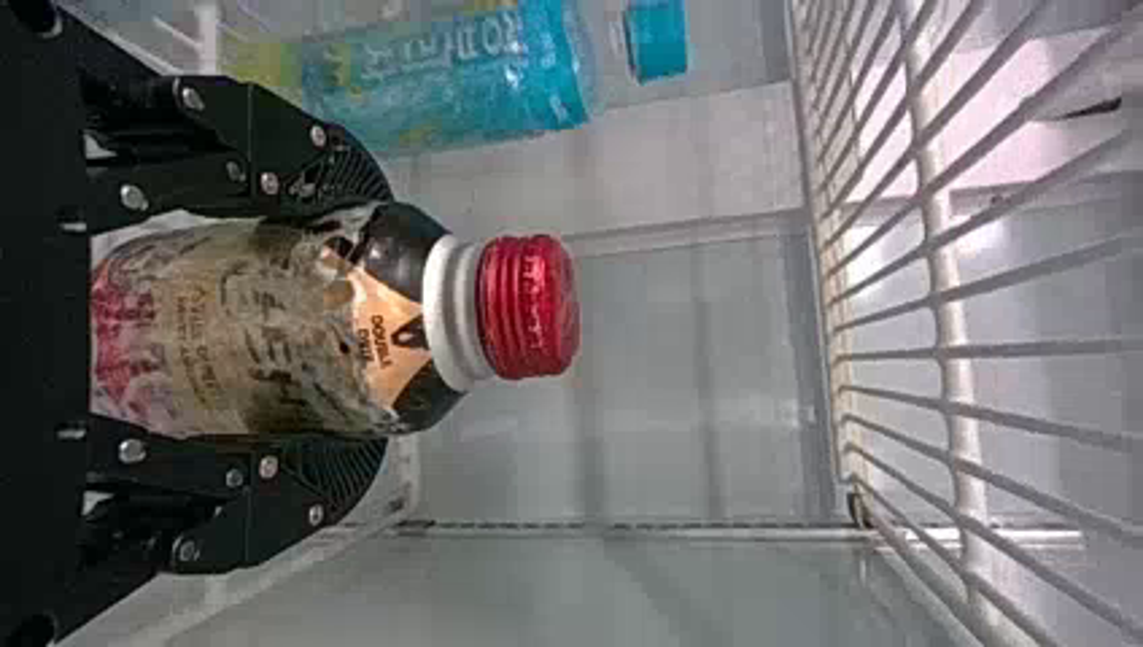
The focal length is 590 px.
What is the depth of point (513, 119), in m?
0.248
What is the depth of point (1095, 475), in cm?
32.4
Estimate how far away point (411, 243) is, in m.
0.147
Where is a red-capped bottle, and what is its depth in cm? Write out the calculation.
Location: (327, 327)
Endpoints: (335, 214), (335, 432)
Size in the image = 432 - 214 = 218 px
Actual size: about 5.6 cm
Distance = focal length * actual size / size in the image = 590 * 5.6 / 218 = 15.2 cm
